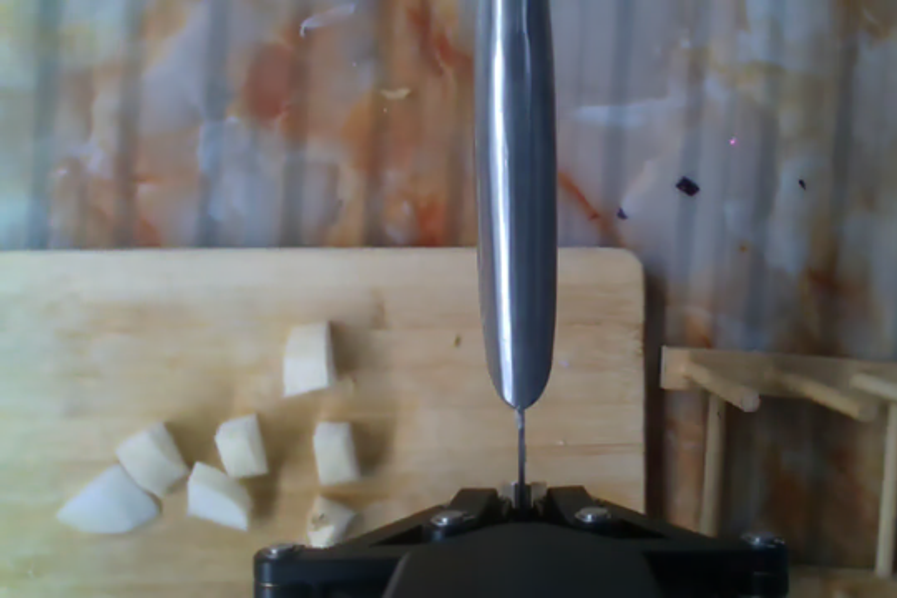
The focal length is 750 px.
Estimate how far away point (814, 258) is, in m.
0.395
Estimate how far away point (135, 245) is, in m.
0.369
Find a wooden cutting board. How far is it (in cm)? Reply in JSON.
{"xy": [145, 331], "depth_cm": 35.5}
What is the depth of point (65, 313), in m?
0.351
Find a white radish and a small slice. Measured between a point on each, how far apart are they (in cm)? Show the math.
White radish: pixel (150, 455), depth ≈ 35.5 cm
Small slice: pixel (112, 507), depth ≈ 35.4 cm
Gap across the image ≈ 3.0 cm
Depth gap = 35.5 − 35.4 = 0.1 cm
Total distance = √(gap across the image² + depth gap²) = √(3.0² + 0.1²) = 3.0 cm
